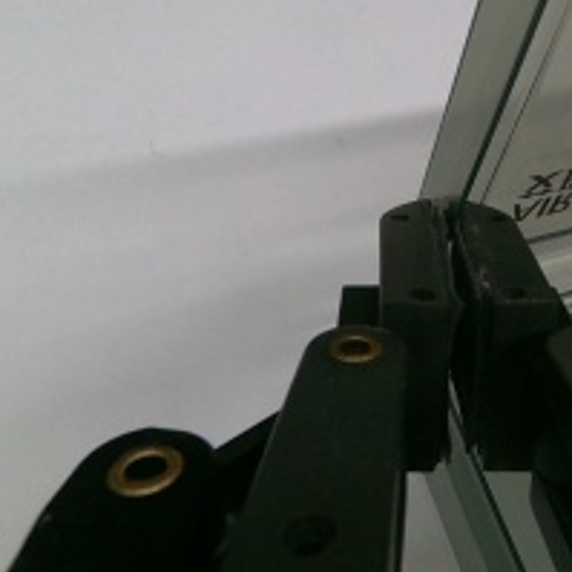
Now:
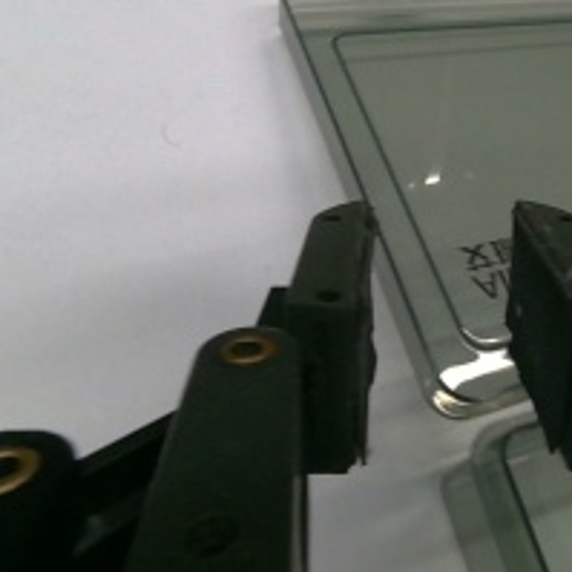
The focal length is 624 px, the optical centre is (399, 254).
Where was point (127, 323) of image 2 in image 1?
[128, 311]
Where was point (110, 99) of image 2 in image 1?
[106, 128]
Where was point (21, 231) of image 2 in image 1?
[35, 241]
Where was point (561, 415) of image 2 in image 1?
on the gripper
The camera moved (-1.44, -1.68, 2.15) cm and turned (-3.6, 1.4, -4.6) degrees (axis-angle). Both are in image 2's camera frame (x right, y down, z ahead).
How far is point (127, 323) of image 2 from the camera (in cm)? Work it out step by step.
Match in image 1: (128, 311)
Lens distortion: small
Corrected for the turn = (128, 311) rotated by (3.6, -1.4, 4.6) degrees = (108, 249)
Disparity in y = 249 − 323 = -74 px
Pixels from centre = 249 − 254 = -5 px
Depth = (focal length × move down − pixels from centre × move ahead) ÷ disparity = (624 × (-1.68) − (-5) × 2.15) ÷ (-74) = (-1048.32 − (-10.75)) ÷ (-74) = -1037.57 ÷ (-74) = 14.0 cm
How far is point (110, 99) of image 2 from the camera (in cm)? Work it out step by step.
Match in image 1: (106, 128)
Lens distortion: small
Corrected for the turn = (106, 128) rotated by (3.6, -1.4, 4.6) degrees = (95, 60)
Disparity in y = 60 − 99 = -39 px
Pixels from centre = 60 − 254 = -194 px
Depth = (focal length × move down − pixels from centre × move ahead) ÷ disparity = (624 × (-1.68) − (-194) × 2.15) ÷ (-39) = (-1048.32 − (-417.1)) ÷ (-39) = -631.22 ÷ (-39) = 16.2 cm
